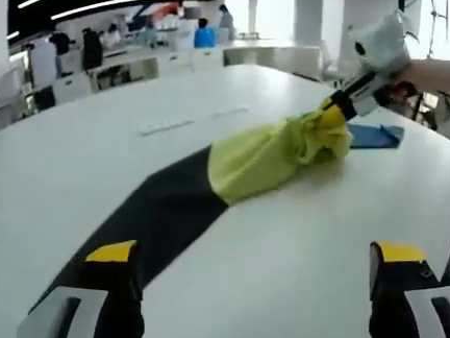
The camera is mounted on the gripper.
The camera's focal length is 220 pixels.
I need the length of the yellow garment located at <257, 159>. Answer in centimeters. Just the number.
22.7

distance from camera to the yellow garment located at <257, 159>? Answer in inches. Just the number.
13.4

